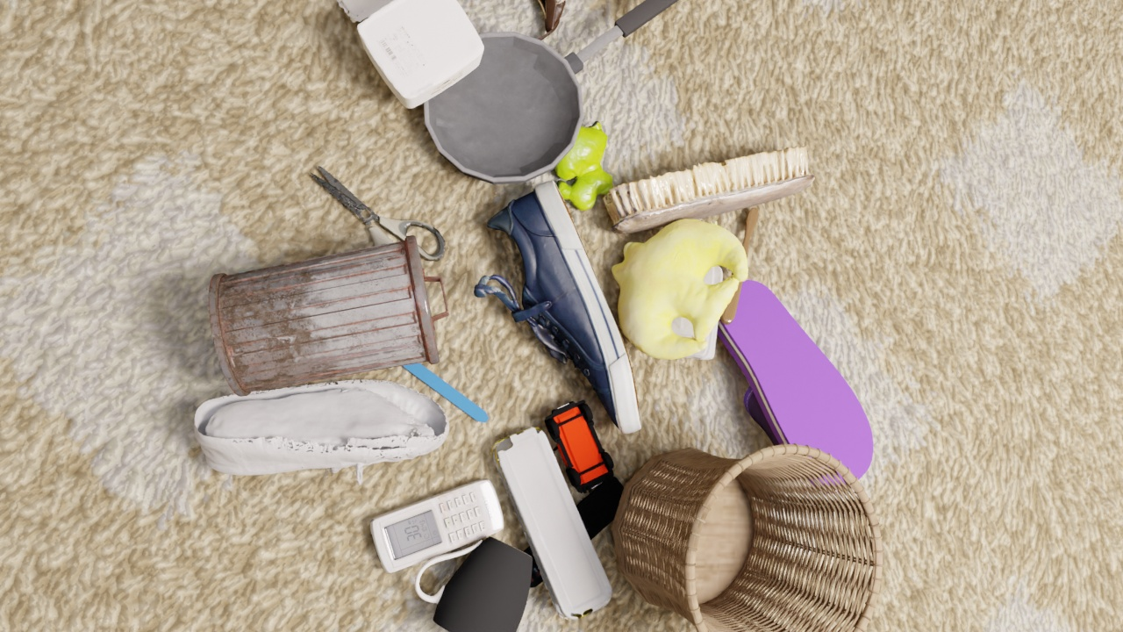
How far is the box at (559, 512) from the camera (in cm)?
87.7
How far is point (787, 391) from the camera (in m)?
0.925
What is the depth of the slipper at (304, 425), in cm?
82.0
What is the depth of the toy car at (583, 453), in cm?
90.1
